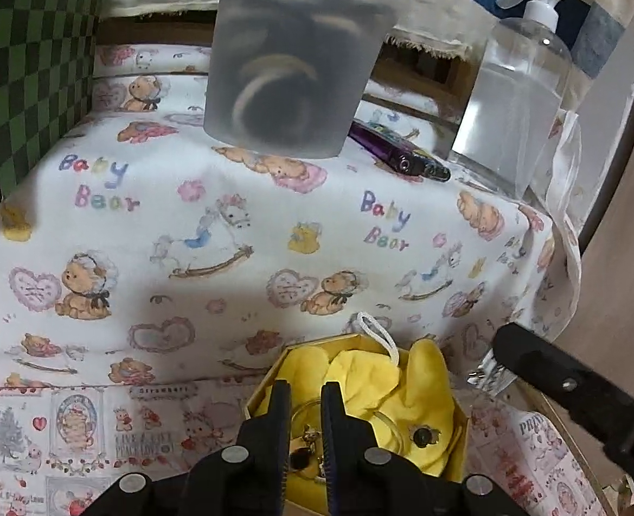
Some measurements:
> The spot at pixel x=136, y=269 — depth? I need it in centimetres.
roughly 13.2 cm
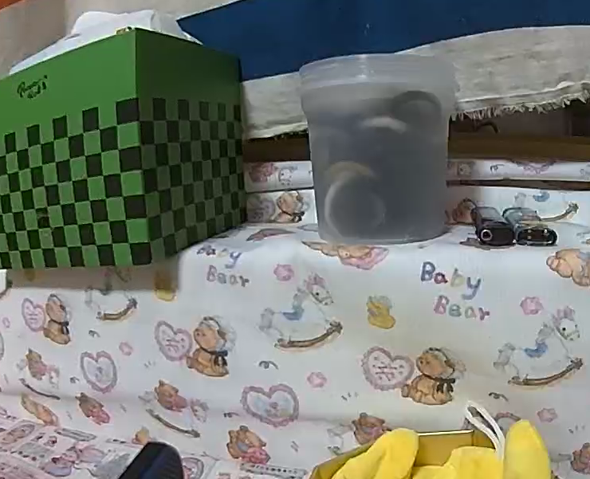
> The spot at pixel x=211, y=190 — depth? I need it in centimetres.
roughly 33.2 cm
